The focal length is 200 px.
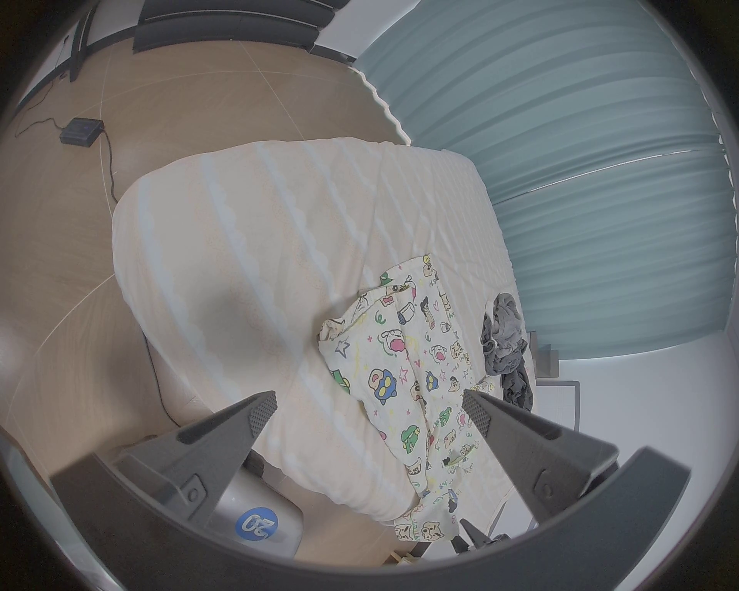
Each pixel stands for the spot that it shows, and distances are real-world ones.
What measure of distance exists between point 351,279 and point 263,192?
0.15 m

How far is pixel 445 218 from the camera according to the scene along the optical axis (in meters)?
0.51

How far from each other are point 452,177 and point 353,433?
821mm

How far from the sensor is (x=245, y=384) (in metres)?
0.16

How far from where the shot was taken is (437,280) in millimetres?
413

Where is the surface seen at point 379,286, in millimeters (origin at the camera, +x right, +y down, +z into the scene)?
(15, -13, 298)

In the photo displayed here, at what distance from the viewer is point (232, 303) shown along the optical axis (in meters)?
0.16

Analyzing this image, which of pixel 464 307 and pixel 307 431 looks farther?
pixel 464 307

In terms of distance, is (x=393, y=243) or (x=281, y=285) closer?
(x=281, y=285)

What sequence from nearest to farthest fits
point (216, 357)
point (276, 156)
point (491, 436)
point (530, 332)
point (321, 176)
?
point (491, 436)
point (216, 357)
point (276, 156)
point (321, 176)
point (530, 332)

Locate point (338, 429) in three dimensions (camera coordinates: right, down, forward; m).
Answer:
(-0.037, 0.162, 0.212)

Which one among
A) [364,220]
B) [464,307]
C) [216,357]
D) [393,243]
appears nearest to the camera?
[216,357]

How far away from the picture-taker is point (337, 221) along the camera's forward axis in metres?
0.26

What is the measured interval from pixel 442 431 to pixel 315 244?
0.43 m

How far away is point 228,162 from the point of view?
0.17 metres

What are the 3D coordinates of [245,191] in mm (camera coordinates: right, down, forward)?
(-137, -115, 184)

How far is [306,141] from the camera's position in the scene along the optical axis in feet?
0.85

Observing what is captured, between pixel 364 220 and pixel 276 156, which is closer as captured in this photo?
pixel 276 156

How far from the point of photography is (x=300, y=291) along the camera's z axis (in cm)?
21.2

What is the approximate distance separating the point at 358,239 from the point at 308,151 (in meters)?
0.16

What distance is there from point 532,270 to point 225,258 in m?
1.86

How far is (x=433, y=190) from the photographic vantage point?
1.622 feet

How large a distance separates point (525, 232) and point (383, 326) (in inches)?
62.11
